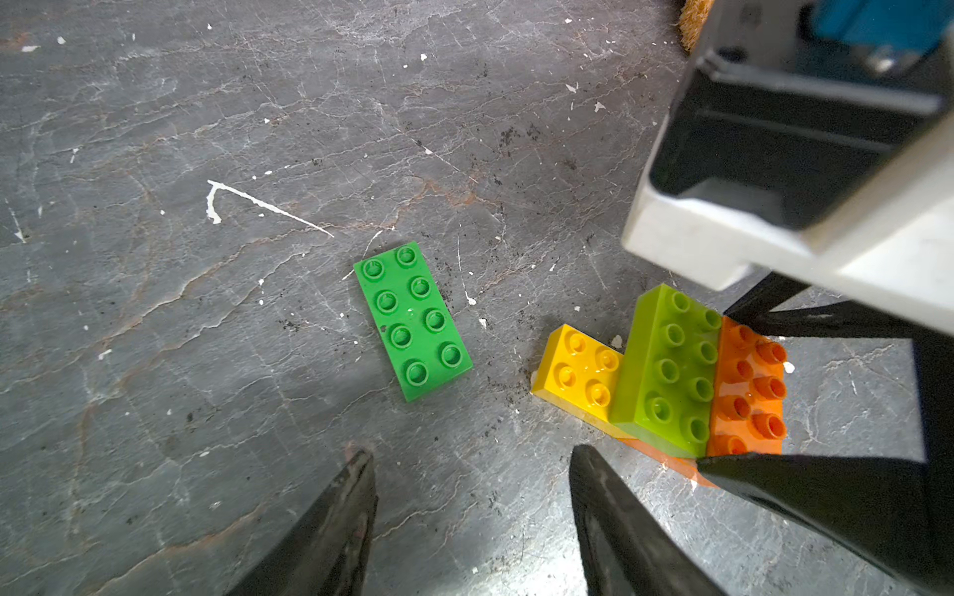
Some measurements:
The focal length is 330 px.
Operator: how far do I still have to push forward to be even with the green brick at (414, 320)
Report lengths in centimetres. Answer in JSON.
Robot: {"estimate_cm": 6.5}
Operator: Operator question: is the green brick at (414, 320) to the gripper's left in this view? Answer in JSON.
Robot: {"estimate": true}
